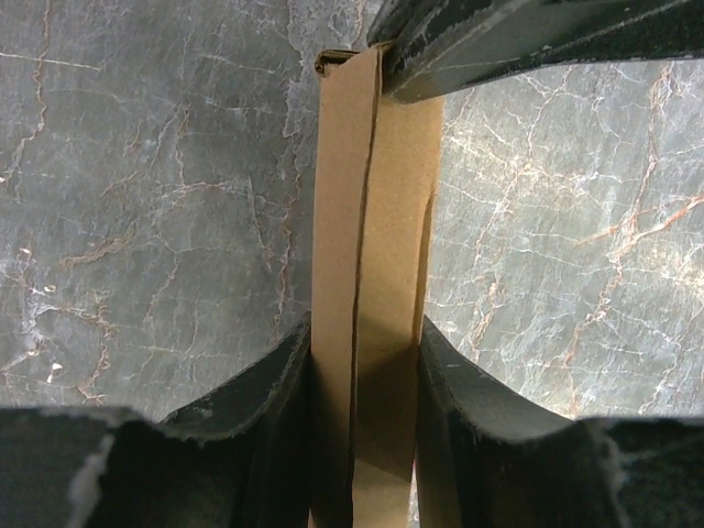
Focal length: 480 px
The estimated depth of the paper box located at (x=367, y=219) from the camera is four inches.
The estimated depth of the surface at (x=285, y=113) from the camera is seven inches.
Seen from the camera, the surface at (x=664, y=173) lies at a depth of eight inches.
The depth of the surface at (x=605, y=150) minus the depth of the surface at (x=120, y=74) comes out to one inch.
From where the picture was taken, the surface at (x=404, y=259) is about four inches away.
